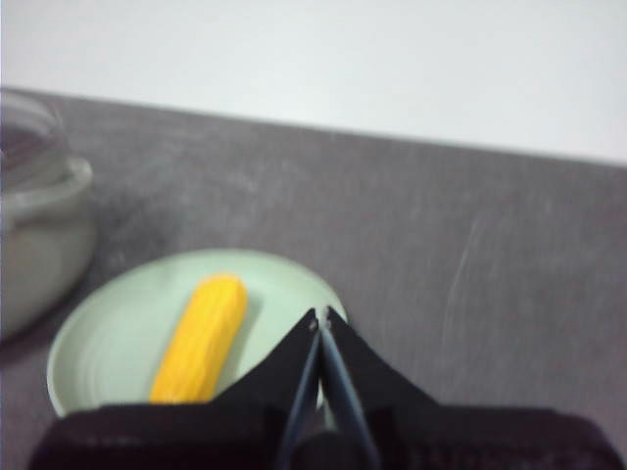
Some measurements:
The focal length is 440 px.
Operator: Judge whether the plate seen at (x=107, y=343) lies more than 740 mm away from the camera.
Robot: No
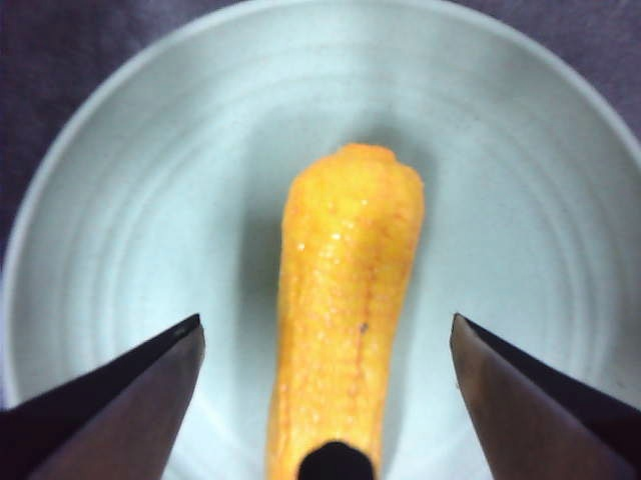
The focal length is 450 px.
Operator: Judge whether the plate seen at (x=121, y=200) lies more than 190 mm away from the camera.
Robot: No
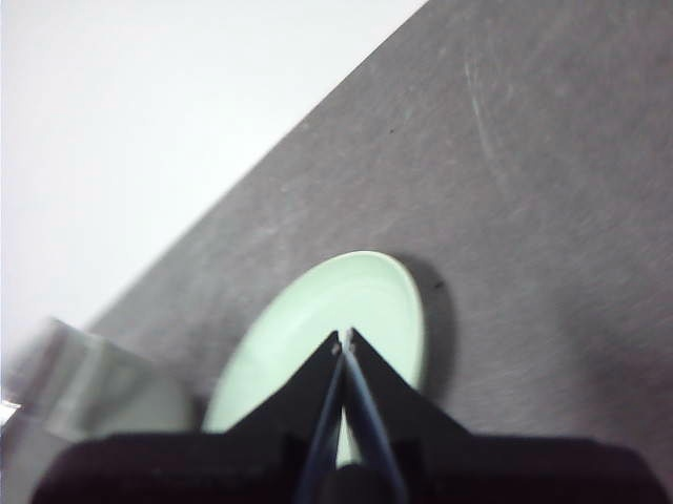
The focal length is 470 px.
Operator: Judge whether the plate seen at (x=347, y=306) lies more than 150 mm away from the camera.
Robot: Yes
